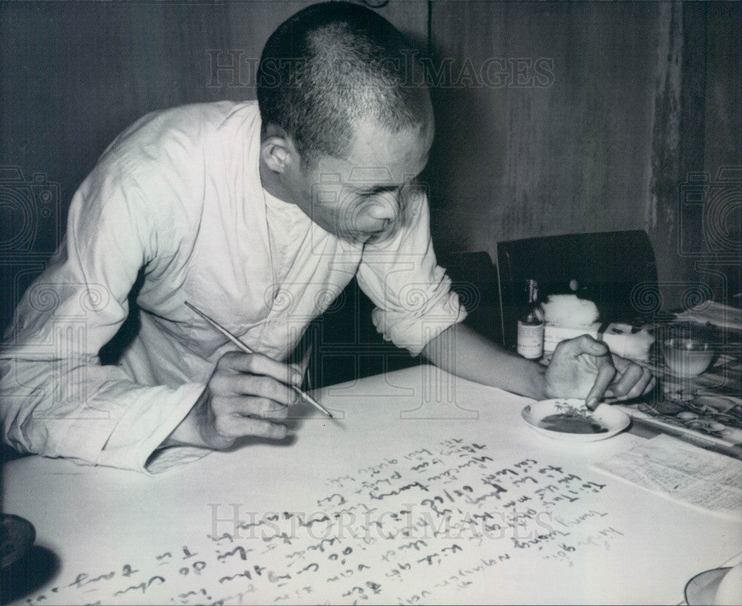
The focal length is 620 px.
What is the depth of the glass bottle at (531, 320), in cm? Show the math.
Opposite edges: (530, 279), (530, 360)
Actual size ≈ 19.2 cm
Apparent size = 360 − 279 = 81 px
Distance = focal length × actual size / apparent size = 620 × 19.2 / 81 = 147.0 cm
